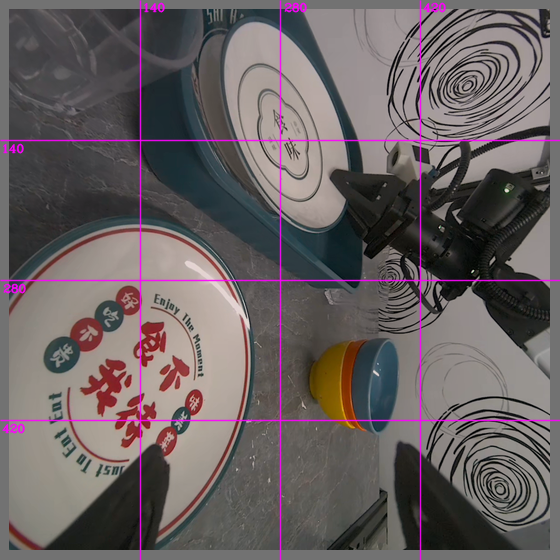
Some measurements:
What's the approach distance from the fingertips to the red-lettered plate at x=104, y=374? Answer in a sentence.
In the pointing direction, the distance still to close between the jaws and the red-lettered plate at x=104, y=374 is 8.2 centimeters.
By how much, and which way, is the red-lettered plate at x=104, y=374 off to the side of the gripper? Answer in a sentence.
Measured left/right from the fingertips, the red-lettered plate at x=104, y=374 sits 10.7 centimeters left.
